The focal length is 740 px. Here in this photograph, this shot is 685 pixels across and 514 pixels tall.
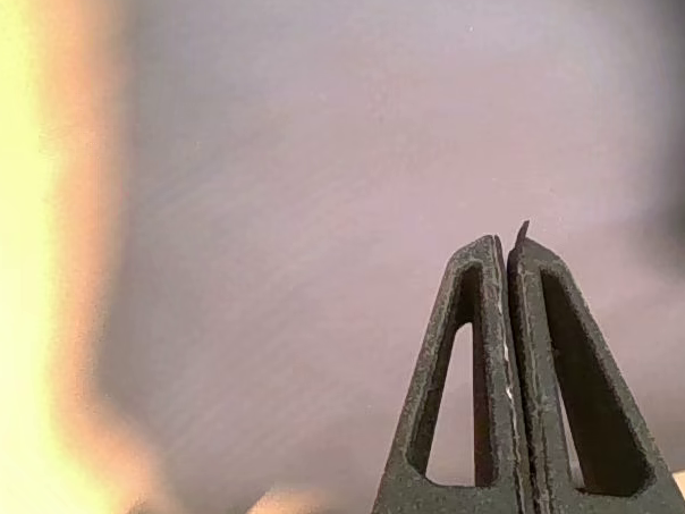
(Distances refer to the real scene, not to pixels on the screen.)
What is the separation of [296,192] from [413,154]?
0.202 feet

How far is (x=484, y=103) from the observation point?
1.249 ft

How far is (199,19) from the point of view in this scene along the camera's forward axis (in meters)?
0.41

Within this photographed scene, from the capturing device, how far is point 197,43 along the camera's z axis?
0.40 m

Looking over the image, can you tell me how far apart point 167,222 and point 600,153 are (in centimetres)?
22.4

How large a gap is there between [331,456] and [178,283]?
115 millimetres

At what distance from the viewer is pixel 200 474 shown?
37.7cm

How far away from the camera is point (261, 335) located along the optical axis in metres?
0.36

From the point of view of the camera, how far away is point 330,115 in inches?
15.04

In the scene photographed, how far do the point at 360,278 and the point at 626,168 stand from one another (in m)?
0.15

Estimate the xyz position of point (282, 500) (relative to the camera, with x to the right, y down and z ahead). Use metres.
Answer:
(-0.029, 0.126, 0.381)

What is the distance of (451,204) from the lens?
0.37m

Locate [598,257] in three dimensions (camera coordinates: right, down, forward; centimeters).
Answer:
(13.0, 0.0, 36.2)

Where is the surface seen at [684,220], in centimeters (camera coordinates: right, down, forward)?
(17.7, -1.9, 36.3)

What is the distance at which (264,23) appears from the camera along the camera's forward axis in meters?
0.40

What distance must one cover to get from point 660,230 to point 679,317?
0.05m

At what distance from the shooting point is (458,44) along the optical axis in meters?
0.39

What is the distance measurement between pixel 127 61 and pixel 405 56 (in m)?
0.15
